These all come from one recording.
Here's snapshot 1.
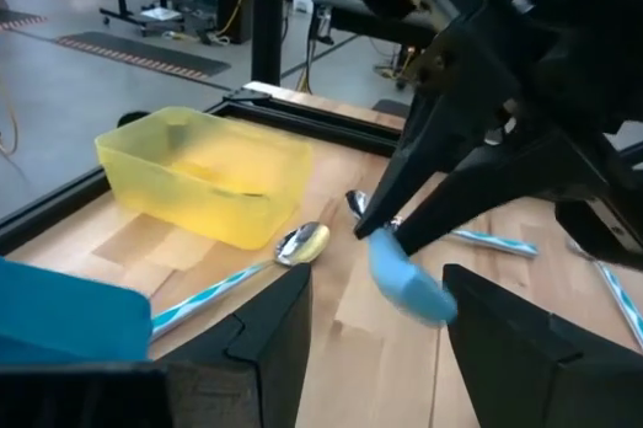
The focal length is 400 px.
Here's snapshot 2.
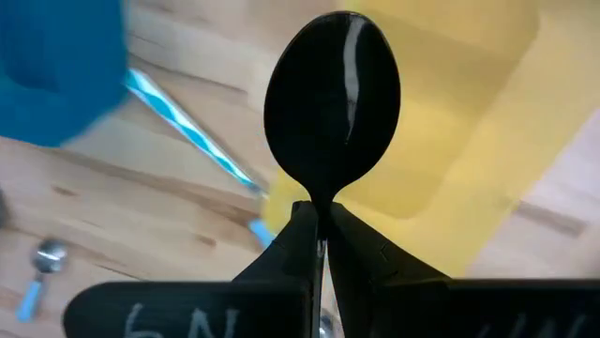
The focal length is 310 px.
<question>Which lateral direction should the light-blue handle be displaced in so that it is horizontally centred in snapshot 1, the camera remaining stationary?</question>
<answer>Right</answer>
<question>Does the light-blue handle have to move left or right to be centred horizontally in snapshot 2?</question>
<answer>Right</answer>
